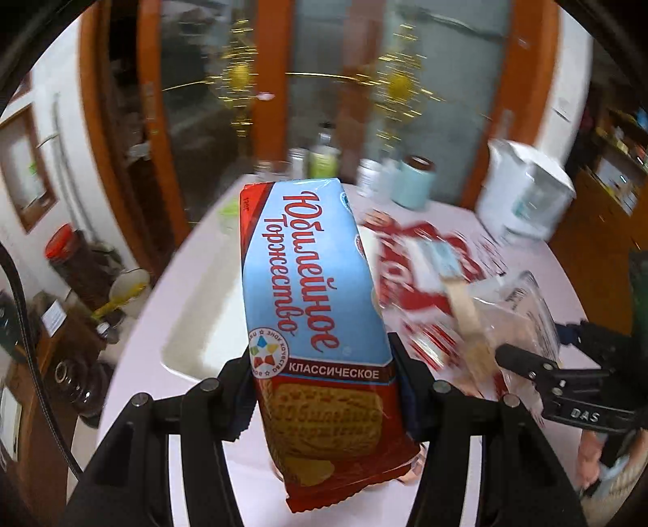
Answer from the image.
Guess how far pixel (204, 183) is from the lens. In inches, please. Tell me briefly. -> Pixel (204, 183) appears at a camera distance of 32.5 inches.
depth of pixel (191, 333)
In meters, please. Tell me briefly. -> The estimated depth of pixel (191, 333) from the camera is 0.306 meters.
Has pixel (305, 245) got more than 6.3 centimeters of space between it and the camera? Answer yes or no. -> yes
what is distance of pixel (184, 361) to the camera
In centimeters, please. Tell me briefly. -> Pixel (184, 361) appears at a camera distance of 28.9 centimeters.
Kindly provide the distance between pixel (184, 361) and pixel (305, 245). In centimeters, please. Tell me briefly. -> The direct distance between pixel (184, 361) and pixel (305, 245) works out to 28.6 centimeters.
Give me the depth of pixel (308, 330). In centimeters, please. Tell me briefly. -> The camera is separated from pixel (308, 330) by 9.1 centimeters.
